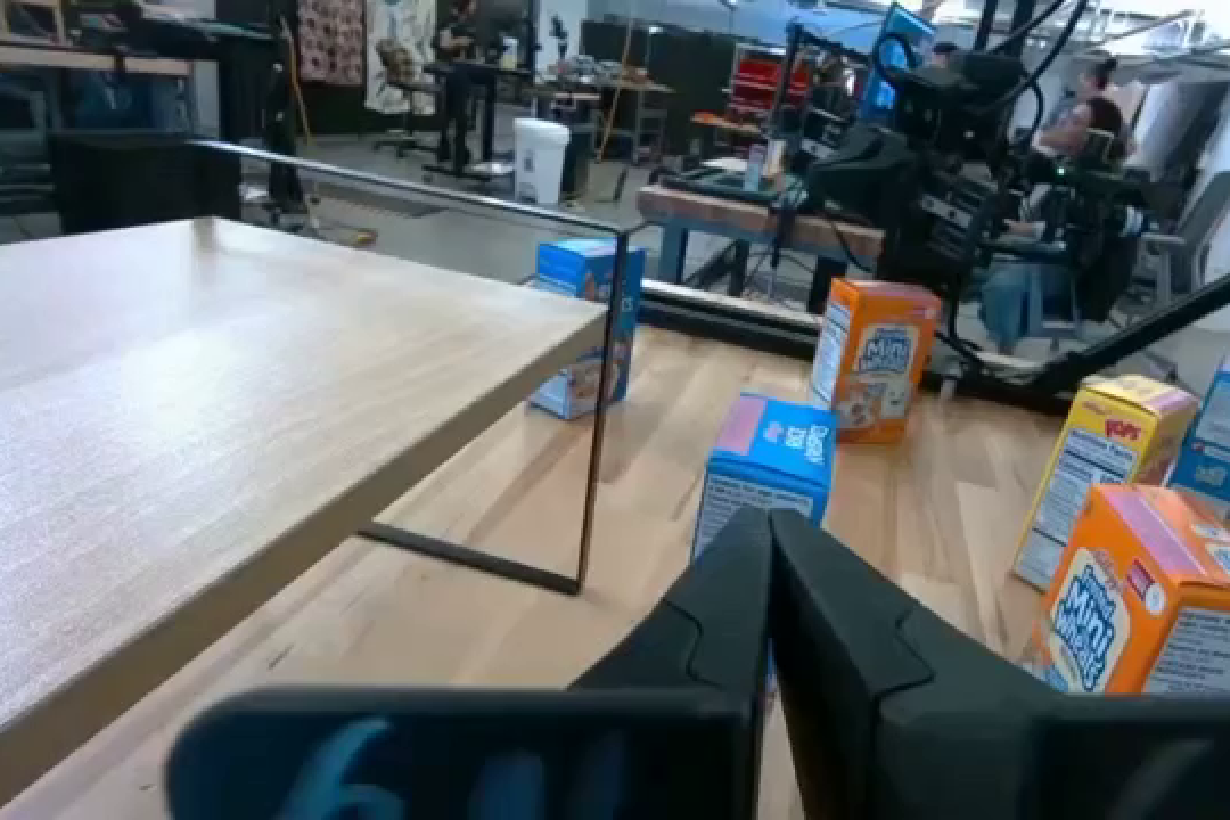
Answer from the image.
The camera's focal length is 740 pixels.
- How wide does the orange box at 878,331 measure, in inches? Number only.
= 3.2
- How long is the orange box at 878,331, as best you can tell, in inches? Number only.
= 5.0
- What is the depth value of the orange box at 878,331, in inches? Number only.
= 21.8
